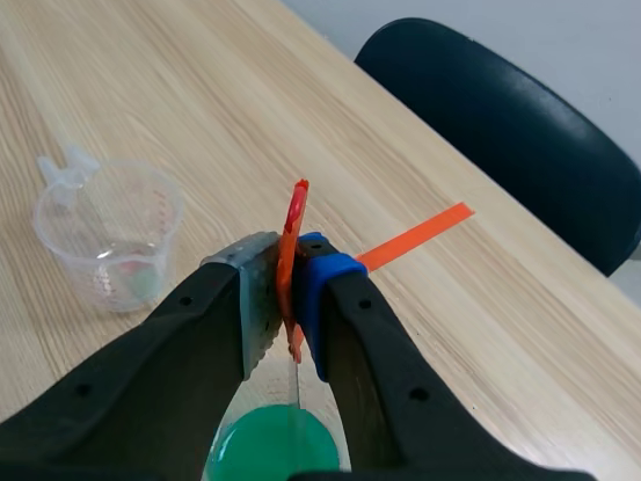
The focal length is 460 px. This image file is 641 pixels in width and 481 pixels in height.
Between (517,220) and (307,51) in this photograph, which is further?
(307,51)

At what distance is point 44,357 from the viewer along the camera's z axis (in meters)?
0.325

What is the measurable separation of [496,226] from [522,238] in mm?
29

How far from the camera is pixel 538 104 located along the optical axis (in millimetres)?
537

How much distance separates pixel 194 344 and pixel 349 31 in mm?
930

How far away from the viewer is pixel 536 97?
1.773 ft

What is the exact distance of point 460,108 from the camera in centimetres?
58.2

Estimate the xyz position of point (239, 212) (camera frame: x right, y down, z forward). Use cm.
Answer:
(-7.7, -2.7, 43.8)

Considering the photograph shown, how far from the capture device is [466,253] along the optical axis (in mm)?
453

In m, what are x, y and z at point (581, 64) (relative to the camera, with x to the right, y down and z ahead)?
(0.567, -0.384, 0.962)

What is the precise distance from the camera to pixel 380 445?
0.212 feet

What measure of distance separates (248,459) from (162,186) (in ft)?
0.659

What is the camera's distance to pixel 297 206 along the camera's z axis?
0.127m

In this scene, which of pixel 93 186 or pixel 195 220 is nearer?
pixel 93 186

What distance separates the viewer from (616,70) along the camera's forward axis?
973mm

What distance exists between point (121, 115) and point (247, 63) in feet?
0.610

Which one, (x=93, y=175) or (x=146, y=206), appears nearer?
(x=93, y=175)
